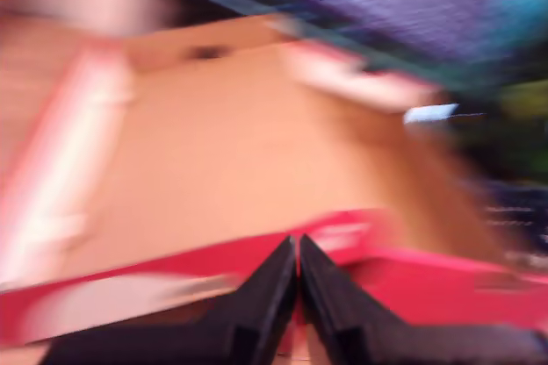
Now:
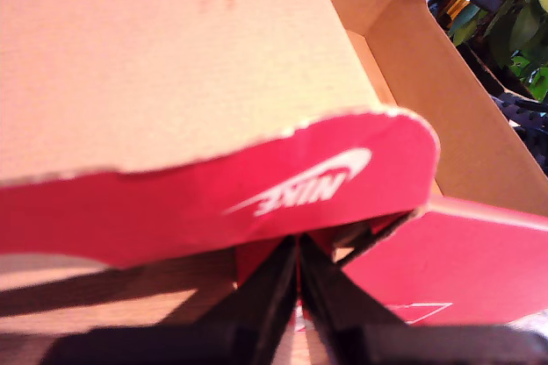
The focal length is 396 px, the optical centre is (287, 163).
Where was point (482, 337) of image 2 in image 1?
on the gripper
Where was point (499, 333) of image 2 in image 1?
on the gripper
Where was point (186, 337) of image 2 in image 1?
on the gripper
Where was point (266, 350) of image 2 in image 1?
on the gripper
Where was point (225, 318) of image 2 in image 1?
on the gripper
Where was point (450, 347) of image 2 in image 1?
on the gripper
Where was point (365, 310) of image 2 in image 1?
on the gripper
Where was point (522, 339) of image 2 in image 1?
on the gripper
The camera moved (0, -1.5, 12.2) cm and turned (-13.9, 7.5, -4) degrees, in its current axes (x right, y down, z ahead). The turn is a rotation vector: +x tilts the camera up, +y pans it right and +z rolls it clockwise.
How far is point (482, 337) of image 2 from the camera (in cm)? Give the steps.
Match in image 1: it moves with the camera, so can't triangulate
Depth ≈ 5.5 cm
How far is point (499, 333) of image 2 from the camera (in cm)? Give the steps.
Match in image 1: it moves with the camera, so can't triangulate
Depth ≈ 5.5 cm
